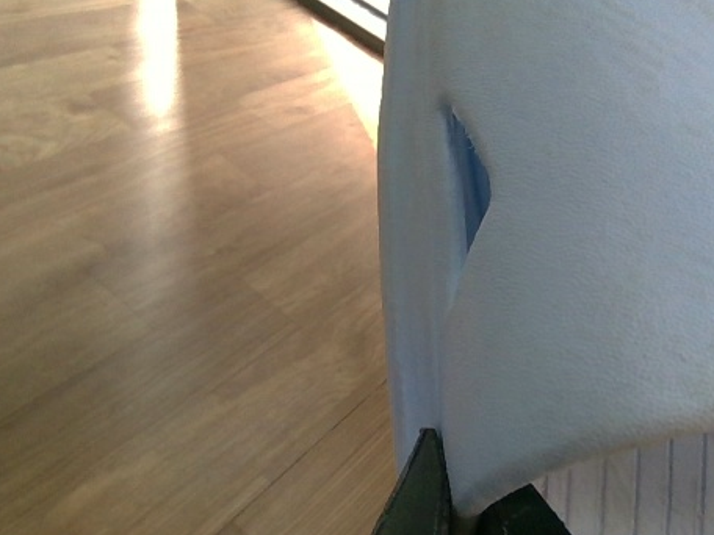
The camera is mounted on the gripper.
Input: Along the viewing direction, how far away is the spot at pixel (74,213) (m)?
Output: 0.852 m
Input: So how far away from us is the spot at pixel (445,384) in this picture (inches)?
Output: 3.4 in
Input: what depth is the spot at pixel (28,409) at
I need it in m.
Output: 0.642 m
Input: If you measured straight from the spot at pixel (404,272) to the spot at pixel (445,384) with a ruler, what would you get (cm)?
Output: 3.4 cm
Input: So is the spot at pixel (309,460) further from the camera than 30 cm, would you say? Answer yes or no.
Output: yes
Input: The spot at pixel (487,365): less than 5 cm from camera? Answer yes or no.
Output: no
